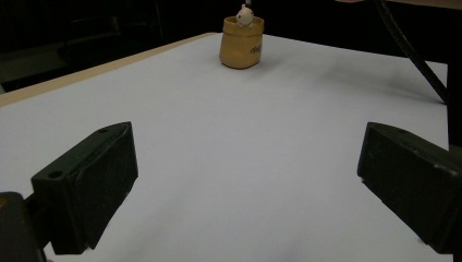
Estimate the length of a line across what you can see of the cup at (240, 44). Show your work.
True size ≈ 7.0 cm
Edges: (239, 68), (242, 27)
Size in the image = √((242 − 239)² + (68 − 27)²) = 41 px
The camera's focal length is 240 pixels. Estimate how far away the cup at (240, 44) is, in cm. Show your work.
Distance from the camera = focal length × true size ÷ size in the image = 240 × 7.0 ÷ 41 = 41.0 cm
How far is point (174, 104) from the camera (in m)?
0.34
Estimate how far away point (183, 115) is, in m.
0.31
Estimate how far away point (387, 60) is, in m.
0.50
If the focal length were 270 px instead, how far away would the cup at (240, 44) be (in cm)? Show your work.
Distance from the camera = focal length × true size ÷ size in the image = 270 × 7.0 ÷ 41 = 46.1 cm
